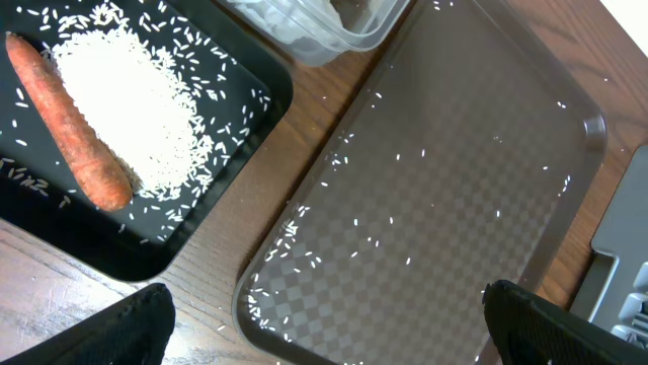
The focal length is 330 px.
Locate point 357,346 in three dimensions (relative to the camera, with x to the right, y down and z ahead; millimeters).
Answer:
(30, 158, 318)

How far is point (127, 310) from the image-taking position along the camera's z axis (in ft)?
0.247

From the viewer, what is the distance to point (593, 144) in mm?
400

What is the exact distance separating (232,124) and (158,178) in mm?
71

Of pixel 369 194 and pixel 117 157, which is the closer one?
pixel 117 157

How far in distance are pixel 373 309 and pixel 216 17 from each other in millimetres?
287

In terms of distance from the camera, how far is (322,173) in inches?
11.64

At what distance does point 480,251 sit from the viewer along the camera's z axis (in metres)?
0.359

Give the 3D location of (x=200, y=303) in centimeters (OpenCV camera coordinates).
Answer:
(-10.4, 10.0, 27.2)

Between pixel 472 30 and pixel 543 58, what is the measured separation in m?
0.097

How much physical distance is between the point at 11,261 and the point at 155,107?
0.146 metres

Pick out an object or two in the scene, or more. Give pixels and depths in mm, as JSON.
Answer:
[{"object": "carrot", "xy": [70, 122], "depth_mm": 217}, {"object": "black tray", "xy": [133, 264], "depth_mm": 241}]

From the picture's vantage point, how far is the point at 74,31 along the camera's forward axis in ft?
0.755

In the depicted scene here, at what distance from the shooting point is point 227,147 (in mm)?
269

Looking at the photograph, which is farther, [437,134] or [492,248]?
[492,248]

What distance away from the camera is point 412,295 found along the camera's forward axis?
0.334 m

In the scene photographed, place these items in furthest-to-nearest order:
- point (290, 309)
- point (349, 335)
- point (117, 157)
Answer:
point (349, 335)
point (290, 309)
point (117, 157)

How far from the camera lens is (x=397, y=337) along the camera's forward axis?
0.332 m
